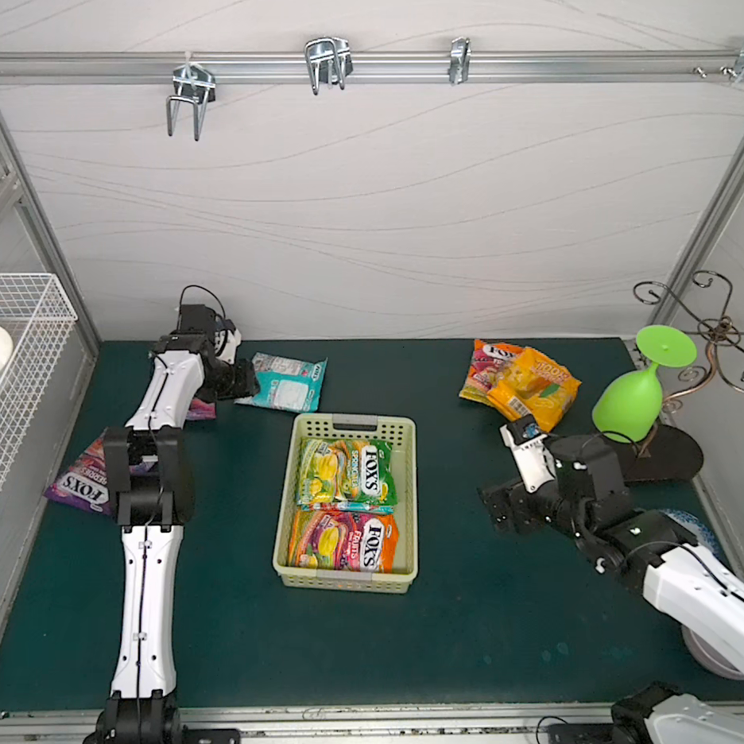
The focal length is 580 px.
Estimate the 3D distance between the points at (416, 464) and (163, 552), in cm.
42.6
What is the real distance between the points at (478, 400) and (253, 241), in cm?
52.9
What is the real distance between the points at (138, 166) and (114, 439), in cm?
51.1
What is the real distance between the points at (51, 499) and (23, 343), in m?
0.411
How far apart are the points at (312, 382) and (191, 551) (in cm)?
48.7
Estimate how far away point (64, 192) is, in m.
1.001
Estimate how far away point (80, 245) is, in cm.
108.3
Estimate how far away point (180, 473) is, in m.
0.703
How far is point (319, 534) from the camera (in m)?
0.936
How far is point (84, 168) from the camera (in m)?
0.965
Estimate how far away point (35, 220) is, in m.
1.002
